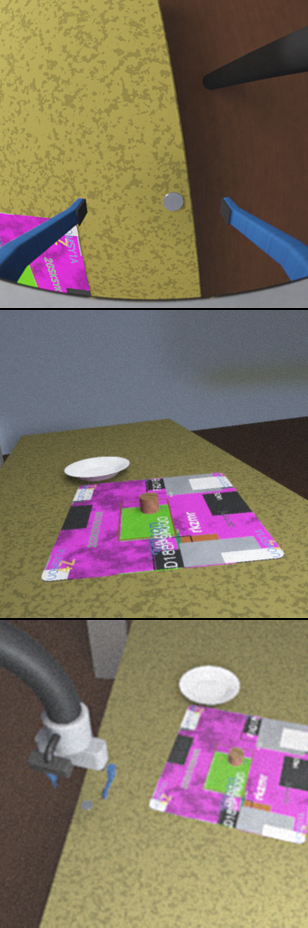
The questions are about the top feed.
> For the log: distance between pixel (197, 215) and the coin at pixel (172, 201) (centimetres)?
108.9 centimetres.
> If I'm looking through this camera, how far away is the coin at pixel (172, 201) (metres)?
0.264 metres.
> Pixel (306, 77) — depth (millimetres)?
1102 millimetres.
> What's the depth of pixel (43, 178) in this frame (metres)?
0.258 metres.
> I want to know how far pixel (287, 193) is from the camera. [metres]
1.267 metres.
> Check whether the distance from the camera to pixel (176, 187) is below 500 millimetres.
Yes.
